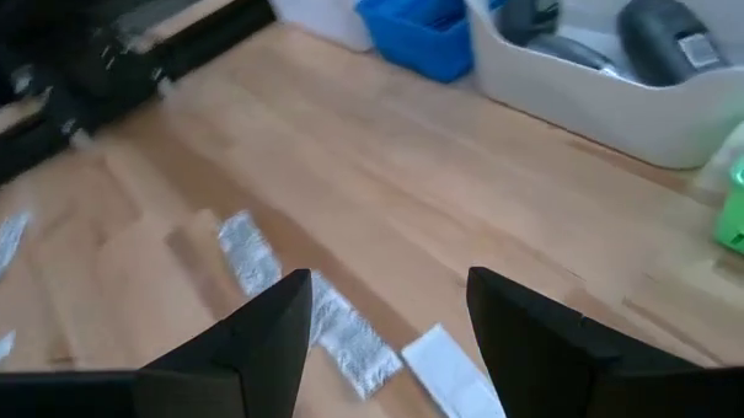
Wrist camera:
**Question:** The plain white sachet at (461, 390) — how far ahead of the fingertips along the approach axis? Give it in m. No need to be exact. Answer in JSON.
**Answer:** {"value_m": 0.07}

**Question:** Should the end effector go left or right so it's aligned with the white basket at (668, 123)? Answer in JSON.
**Answer:** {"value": "right"}

**Question:** How much reach is still needed along the approach axis to get level with the white basket at (668, 123)? Give it in m. No need to be exact. Answer in JSON.
**Answer:** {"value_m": 0.15}

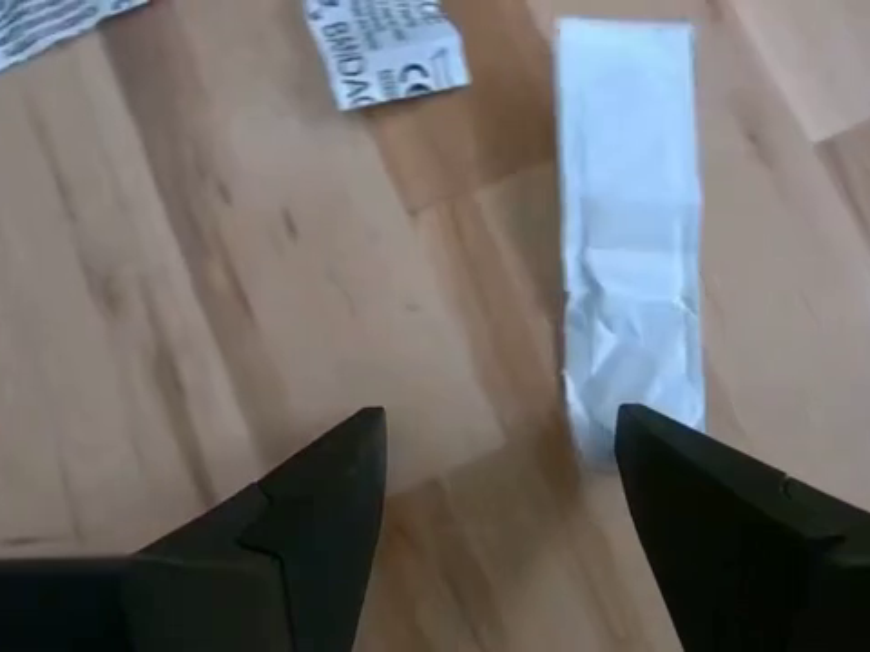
**Question:** The plain white sachet at (631, 189) — how far ahead of the fingertips along the approach axis? Give it in m. No need to be exact. Answer in JSON.
**Answer:** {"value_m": 0.03}

**Question:** Should the end effector go left or right so it's aligned with the plain white sachet at (631, 189)? Answer in JSON.
**Answer:** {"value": "right"}

